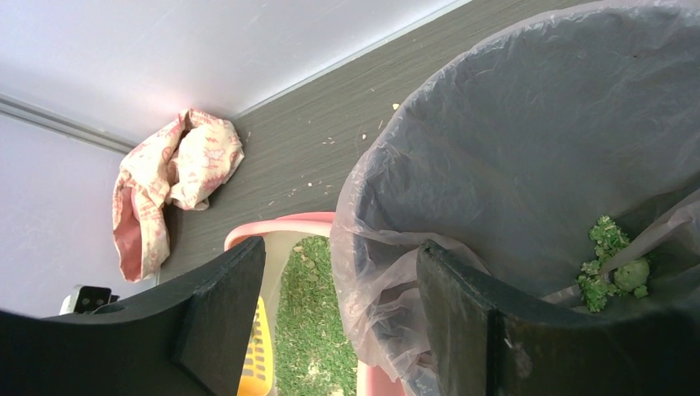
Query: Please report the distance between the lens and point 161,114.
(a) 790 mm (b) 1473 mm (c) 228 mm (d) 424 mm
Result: (a)
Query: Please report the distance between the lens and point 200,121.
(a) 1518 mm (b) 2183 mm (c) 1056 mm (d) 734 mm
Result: (d)
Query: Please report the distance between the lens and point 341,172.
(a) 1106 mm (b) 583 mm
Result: (b)
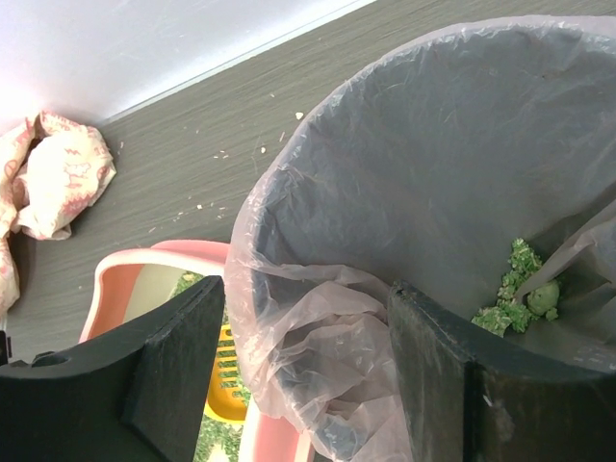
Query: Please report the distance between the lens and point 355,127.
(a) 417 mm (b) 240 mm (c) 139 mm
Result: (b)
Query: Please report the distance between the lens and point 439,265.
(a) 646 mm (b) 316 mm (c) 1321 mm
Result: (b)
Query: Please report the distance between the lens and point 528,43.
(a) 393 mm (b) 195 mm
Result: (b)
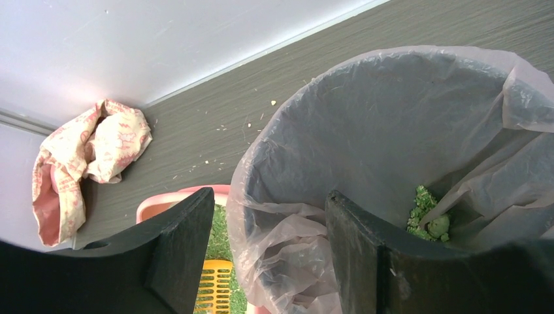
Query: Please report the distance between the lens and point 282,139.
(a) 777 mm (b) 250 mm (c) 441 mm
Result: (b)
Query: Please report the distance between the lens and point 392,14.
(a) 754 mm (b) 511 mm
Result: (b)
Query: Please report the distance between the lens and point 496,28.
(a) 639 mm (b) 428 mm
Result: (b)
